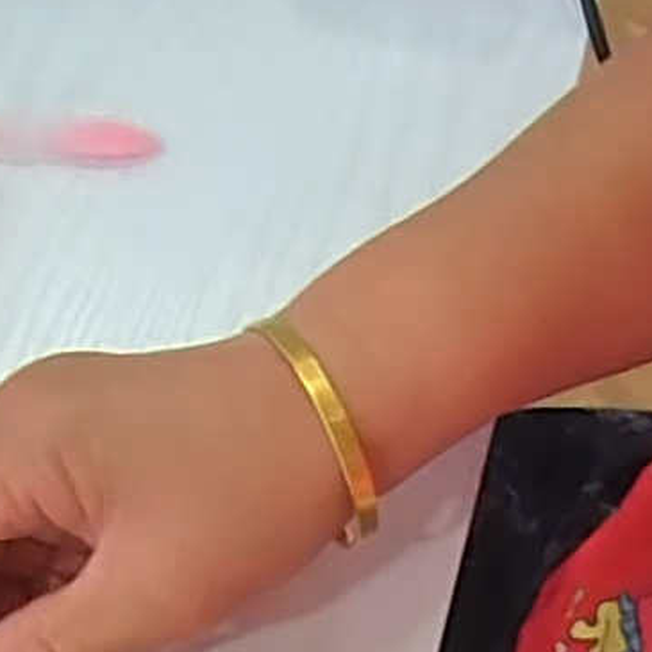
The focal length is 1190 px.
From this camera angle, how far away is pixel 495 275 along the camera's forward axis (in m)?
0.268

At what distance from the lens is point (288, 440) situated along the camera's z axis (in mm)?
241

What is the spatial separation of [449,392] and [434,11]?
0.215m

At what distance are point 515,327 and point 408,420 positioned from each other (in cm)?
3.3

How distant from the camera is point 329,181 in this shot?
1.263 feet

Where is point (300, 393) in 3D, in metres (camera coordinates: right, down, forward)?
(-0.005, 0.014, 0.245)

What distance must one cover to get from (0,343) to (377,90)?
0.152 meters

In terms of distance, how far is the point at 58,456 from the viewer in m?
0.230

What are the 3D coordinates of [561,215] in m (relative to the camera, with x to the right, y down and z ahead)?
(0.053, -0.024, 0.279)

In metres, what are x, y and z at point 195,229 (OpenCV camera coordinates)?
(-0.041, -0.030, 0.376)

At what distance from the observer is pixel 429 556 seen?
31.0 centimetres

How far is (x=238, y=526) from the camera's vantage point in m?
0.235

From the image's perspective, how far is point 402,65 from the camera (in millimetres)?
413

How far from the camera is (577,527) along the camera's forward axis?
468mm

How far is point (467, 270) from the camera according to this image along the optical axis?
0.268 meters

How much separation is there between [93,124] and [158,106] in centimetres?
2.3
